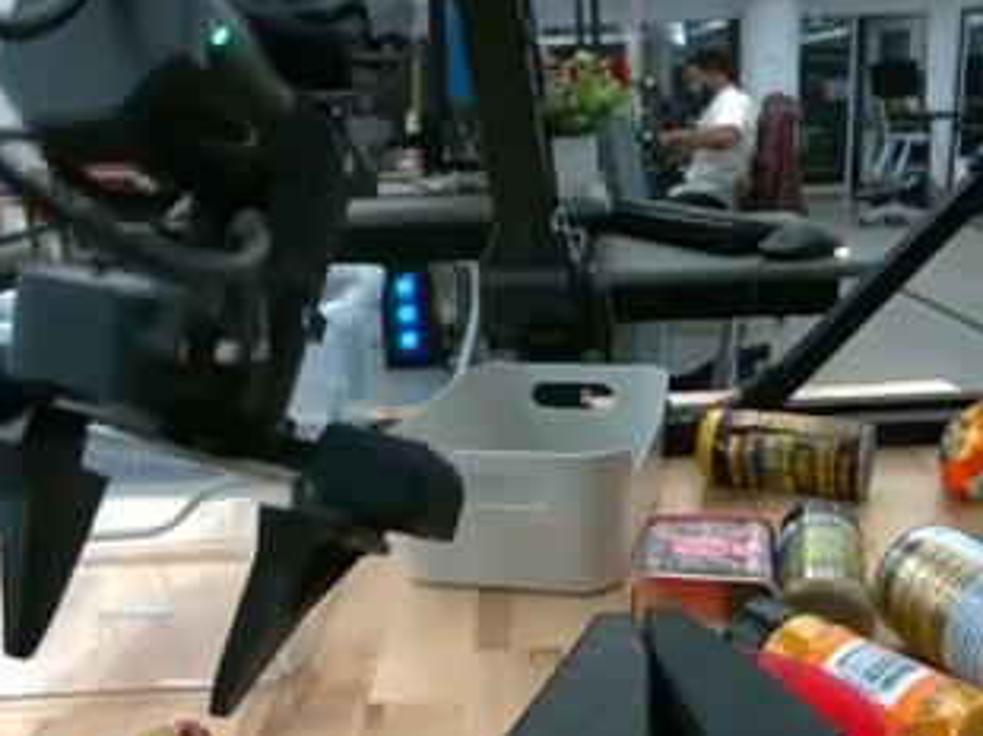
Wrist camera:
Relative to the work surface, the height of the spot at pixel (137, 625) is 36 mm.
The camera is 235 mm above the work surface.
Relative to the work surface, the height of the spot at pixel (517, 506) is 54 mm.
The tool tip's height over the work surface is 183 mm.
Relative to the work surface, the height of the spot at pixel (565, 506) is 55 mm.
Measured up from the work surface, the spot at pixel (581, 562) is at 23 mm.
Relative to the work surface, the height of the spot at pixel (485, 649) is 0 mm.
